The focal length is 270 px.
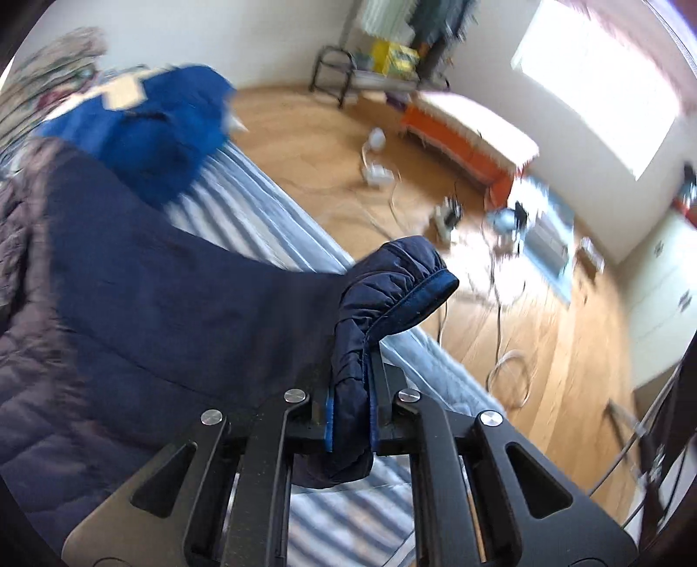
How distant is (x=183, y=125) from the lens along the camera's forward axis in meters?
0.243

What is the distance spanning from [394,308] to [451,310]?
0.724 m

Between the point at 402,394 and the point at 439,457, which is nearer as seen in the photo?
the point at 439,457

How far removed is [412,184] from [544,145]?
2.047 meters

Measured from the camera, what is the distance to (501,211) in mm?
1177

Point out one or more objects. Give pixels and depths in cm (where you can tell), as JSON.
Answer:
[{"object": "striped mattress", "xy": [261, 204], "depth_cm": 33.4}, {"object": "dark navy quilted jacket", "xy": [109, 314]}]

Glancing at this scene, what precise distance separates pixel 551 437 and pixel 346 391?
3.183 feet

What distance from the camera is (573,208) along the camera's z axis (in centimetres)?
200.7

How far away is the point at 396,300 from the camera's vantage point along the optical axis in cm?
10.9

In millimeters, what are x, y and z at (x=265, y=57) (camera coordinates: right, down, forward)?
(-508, -1362, 1201)

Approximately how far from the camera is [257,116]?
48.02 inches

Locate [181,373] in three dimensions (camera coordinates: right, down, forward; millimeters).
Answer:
(-117, 68, 155)

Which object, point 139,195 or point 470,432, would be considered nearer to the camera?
point 470,432

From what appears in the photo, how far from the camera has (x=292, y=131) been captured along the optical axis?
1.170 m

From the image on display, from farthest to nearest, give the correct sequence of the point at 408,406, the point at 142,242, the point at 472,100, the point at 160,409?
the point at 472,100
the point at 142,242
the point at 160,409
the point at 408,406

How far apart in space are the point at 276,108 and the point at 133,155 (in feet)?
4.643

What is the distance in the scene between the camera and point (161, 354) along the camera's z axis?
0.157 metres

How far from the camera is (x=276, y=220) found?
328 mm
